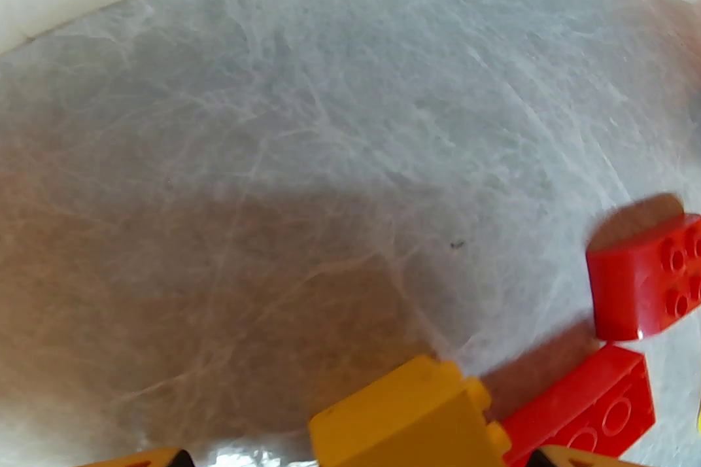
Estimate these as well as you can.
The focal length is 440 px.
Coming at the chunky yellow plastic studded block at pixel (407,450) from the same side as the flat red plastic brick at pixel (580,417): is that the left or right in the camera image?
Right.
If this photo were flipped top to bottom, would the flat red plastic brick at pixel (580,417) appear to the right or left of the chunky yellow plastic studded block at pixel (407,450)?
Right.
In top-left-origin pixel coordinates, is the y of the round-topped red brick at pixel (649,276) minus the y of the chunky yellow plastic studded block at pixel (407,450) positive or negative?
Negative.
